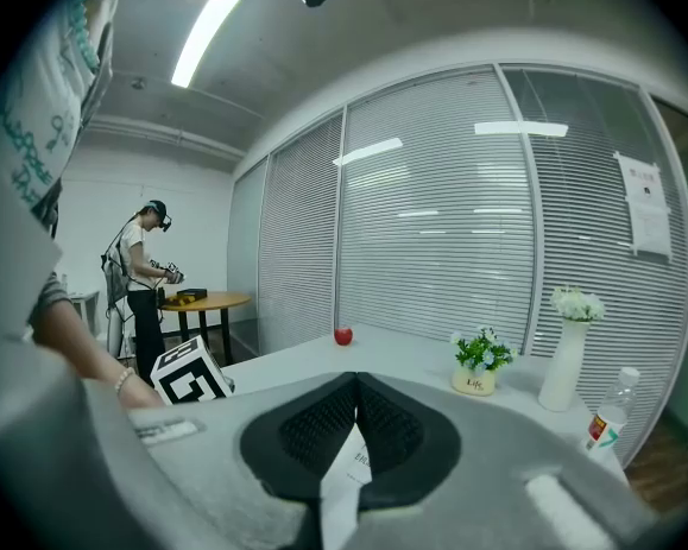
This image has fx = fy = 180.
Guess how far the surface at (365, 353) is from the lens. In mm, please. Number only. 669
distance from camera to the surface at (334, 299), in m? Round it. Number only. 1.21
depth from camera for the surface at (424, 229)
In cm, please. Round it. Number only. 87
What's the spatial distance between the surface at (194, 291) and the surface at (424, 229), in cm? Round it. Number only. 201
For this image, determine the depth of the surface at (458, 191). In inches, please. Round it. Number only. 30
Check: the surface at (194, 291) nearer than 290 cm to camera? yes
